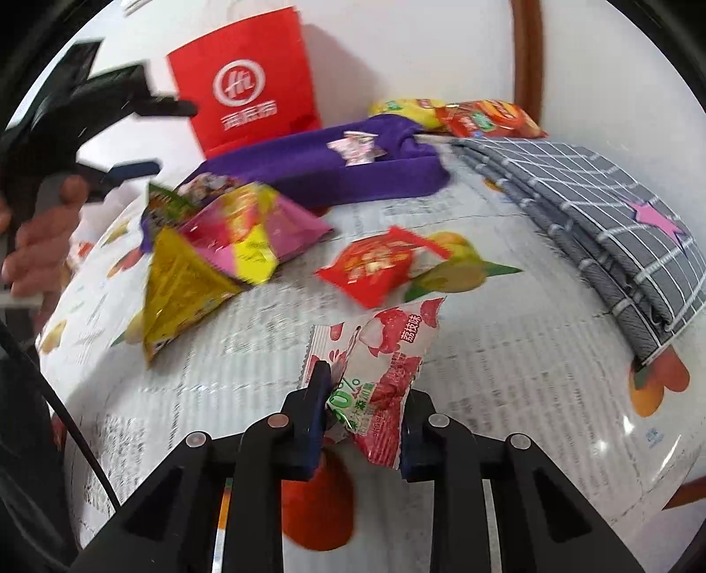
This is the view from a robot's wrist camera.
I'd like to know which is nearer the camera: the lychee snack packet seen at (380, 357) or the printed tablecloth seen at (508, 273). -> The lychee snack packet
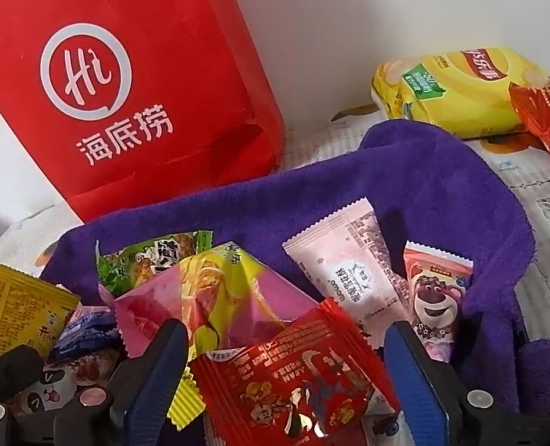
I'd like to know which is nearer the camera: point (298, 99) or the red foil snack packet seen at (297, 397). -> The red foil snack packet seen at (297, 397)
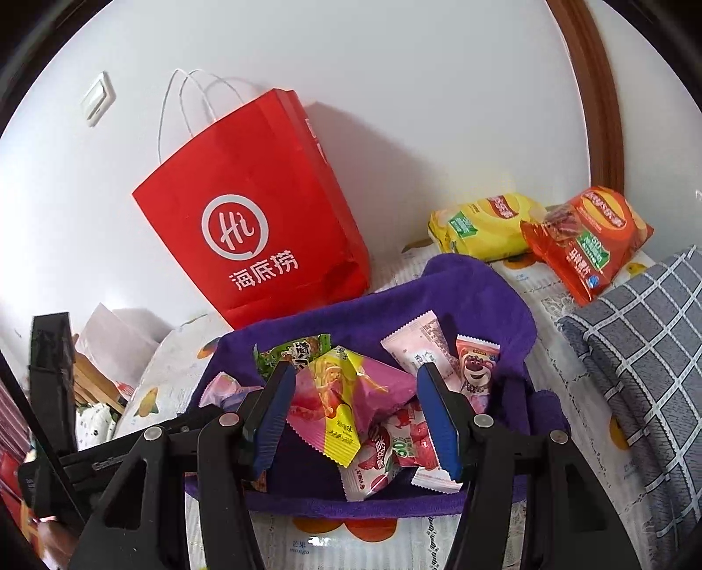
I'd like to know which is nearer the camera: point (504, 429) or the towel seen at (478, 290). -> Point (504, 429)
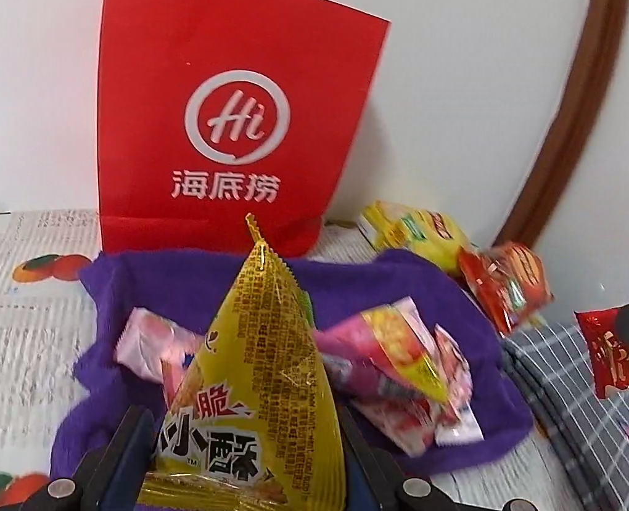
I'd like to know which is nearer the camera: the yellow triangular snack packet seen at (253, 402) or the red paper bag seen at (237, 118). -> The yellow triangular snack packet
